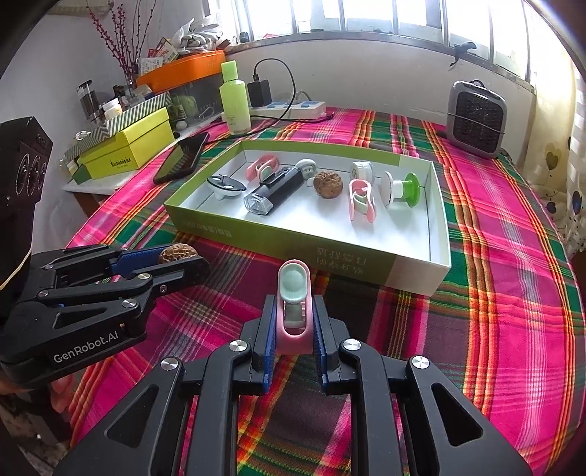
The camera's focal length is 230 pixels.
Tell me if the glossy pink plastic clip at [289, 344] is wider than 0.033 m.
no
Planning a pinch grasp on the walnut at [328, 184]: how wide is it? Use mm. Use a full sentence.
A grasp on the walnut at [328, 184] requires a jaw opening of about 29 mm.
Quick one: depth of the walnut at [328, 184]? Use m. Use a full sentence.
The walnut at [328, 184] appears at a camera distance of 0.207 m.
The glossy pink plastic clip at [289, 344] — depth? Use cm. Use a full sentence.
Seen from the camera, the glossy pink plastic clip at [289, 344] lies at a depth of 10.0 cm.
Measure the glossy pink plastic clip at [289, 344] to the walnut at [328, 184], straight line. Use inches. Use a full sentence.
Measured point to point, the glossy pink plastic clip at [289, 344] and the walnut at [328, 184] are 6.1 in apart.
